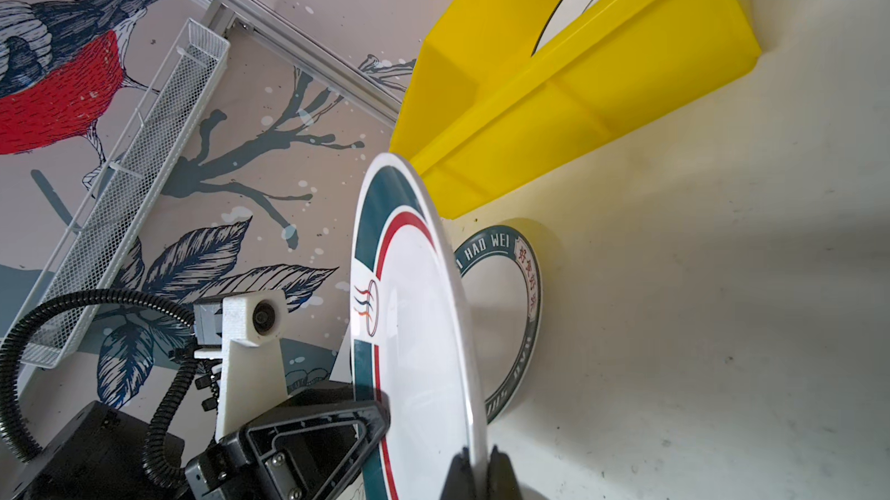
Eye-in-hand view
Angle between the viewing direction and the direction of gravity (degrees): 64
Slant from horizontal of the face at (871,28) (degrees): 0
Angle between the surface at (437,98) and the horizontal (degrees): 86
